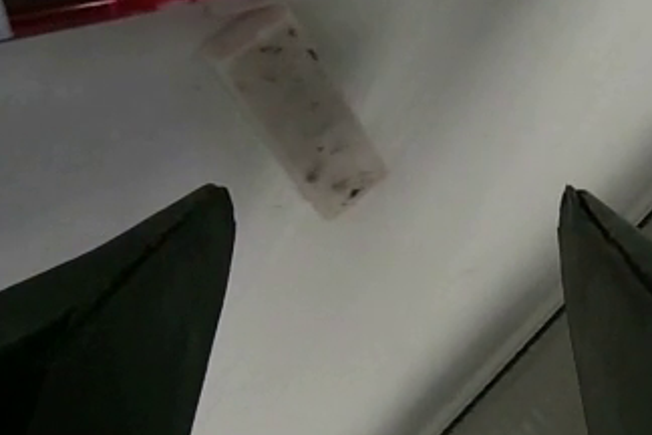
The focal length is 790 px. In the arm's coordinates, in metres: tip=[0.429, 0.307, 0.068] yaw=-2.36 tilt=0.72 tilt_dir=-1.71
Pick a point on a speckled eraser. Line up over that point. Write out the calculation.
Speckled eraser: pixel (262, 55)
Going straight down, the gripper lands at: (297, 123)
Offset right in the picture ≈ -0.006 m
Offset up in the picture ≈ 0.018 m
Picture right, in the arm's axes = (cos(yaw), sin(yaw)) = (cos(-2.36), sin(-2.36)) = (-0.710, -0.704)
Picture up, in the arm's axes = (-sin(yaw), cos(yaw)) = (0.704, -0.710)
Move = offset right × picture right + offset up × picture up = -0.006 × (-0.710, -0.704) + 0.018 × (0.704, -0.710) = (0.017, -0.009) m
Target = tip + move = (0.429, 0.307) + (0.017, -0.009) = (0.446, 0.298) m
Length of the move = √(0.017² + (-0.009)²) = 0.019 m
Lined up before moving (within 0.02 m)? 0.019 < 0.02, so yes
